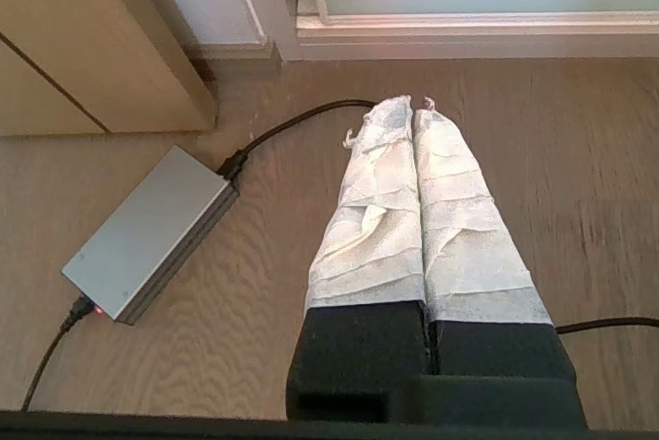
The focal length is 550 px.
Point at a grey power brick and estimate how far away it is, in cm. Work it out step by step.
Pixel: (151, 234)
Opposite edges: (92, 302), (209, 169)
Apparent span = sqrt((209 - 92)**2 + (302 - 169)**2) = 177 px
True span ~ 22.0 cm
Distance from the camera = focal length * true span / apparent span = 550 * 22.0 / 177 = 68.4 cm
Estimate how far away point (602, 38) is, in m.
0.797
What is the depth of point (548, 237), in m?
0.727
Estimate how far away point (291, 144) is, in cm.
81.6
